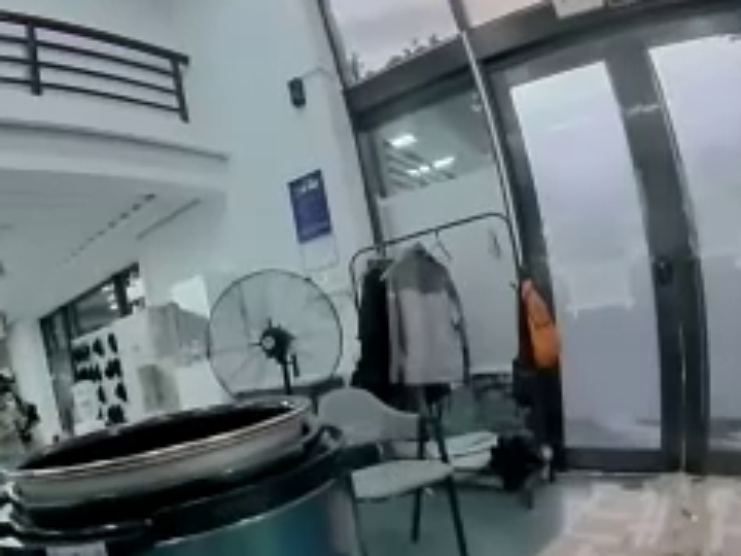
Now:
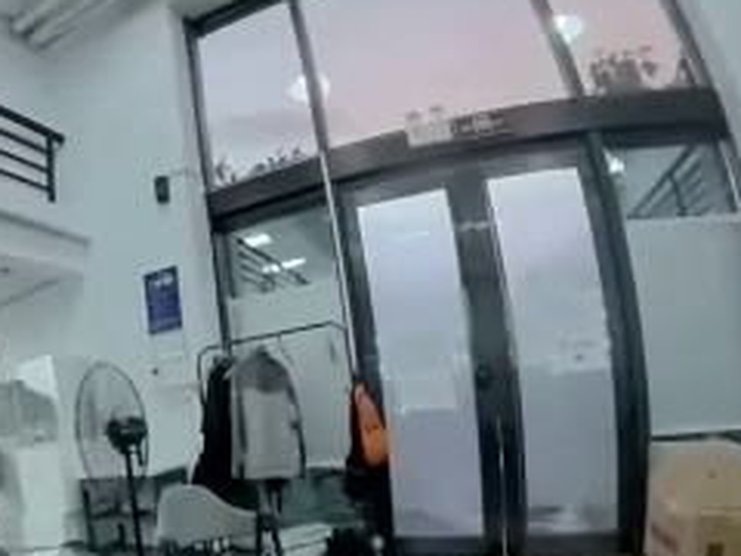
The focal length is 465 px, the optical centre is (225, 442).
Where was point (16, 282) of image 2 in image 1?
[160, 208]
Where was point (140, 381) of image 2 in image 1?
[292, 290]
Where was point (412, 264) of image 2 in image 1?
[574, 151]
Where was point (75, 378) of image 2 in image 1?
[225, 295]
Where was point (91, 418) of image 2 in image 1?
[244, 332]
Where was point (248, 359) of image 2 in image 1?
[404, 259]
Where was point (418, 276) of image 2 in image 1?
[582, 163]
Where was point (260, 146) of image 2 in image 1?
[394, 37]
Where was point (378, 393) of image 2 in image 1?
[547, 289]
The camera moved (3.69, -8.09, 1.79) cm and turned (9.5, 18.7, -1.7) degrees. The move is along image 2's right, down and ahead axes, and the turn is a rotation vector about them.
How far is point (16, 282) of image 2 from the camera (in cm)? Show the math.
In image 1: (160, 208)
Lens distortion: too large to triangulate
Depth: about 385.3 cm
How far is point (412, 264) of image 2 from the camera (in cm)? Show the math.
In image 1: (574, 151)
Lens distortion: too large to triangulate
Depth: about 273.2 cm
